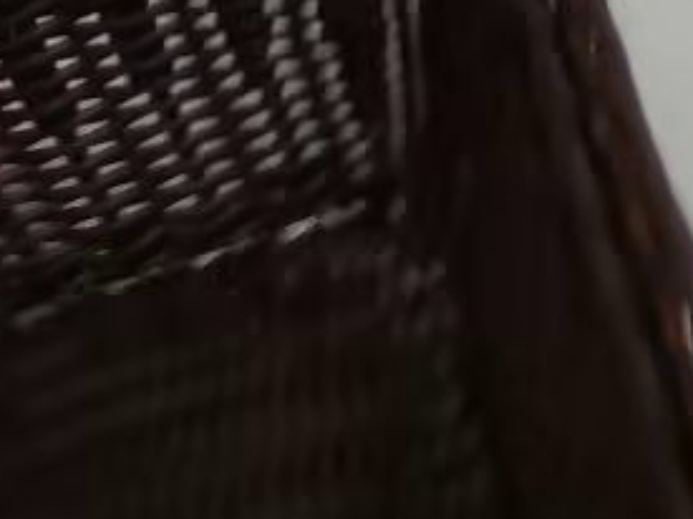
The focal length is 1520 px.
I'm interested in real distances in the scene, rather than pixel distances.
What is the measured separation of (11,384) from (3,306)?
0.03 meters

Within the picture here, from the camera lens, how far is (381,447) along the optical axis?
452 millimetres

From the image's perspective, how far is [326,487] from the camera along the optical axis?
44.1 cm

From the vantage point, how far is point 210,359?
466mm

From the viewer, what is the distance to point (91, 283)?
47.5 cm

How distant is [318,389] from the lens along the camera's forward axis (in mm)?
463

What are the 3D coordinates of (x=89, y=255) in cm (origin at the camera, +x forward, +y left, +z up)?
(47.1, 7.8, 0.1)

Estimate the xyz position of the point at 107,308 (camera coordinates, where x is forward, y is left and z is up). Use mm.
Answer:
(474, 73, -15)

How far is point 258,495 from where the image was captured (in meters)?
0.44

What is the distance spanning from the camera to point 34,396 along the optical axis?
45.1 centimetres

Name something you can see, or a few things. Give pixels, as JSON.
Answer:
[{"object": "basket", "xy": [233, 288]}]

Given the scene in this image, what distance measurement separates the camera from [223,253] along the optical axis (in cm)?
49.2
